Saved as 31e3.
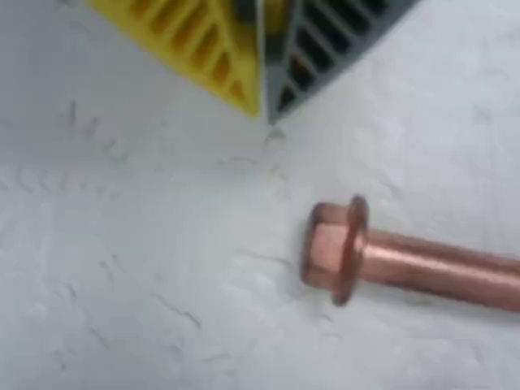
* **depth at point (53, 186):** 15.6 cm.
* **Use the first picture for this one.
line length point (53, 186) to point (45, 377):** 7.6 cm.
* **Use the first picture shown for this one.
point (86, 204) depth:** 15.8 cm.
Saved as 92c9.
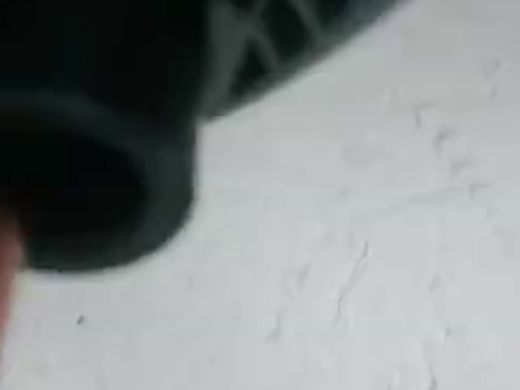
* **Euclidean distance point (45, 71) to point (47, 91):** 0.2 cm.
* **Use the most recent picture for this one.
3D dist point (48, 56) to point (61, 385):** 18.2 cm.
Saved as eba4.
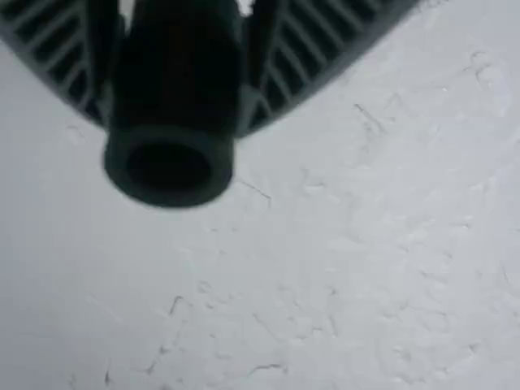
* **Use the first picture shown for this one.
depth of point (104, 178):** 15.8 cm.
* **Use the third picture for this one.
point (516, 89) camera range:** 19.9 cm.
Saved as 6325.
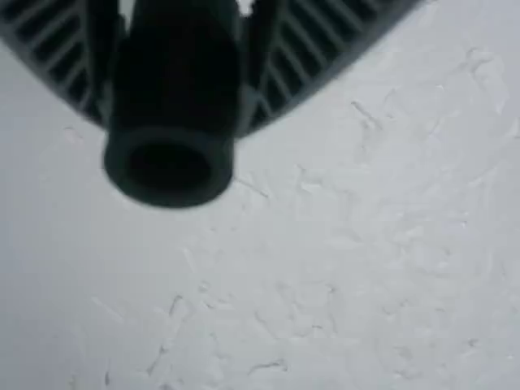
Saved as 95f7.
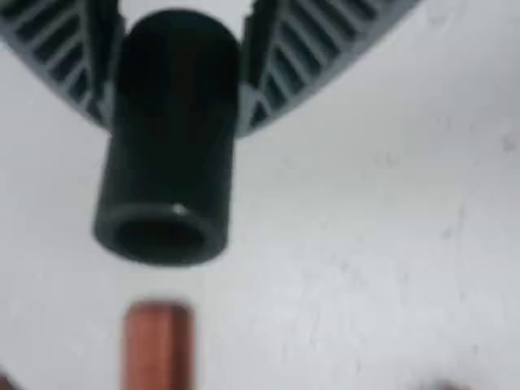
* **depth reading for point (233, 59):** 10.7 cm.
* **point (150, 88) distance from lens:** 9.7 cm.
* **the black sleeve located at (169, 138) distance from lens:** 9.3 cm.
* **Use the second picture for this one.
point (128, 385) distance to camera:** 23.4 cm.
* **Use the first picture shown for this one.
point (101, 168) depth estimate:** 15.8 cm.
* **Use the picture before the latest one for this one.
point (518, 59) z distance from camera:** 19.9 cm.
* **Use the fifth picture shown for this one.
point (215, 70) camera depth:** 10.3 cm.
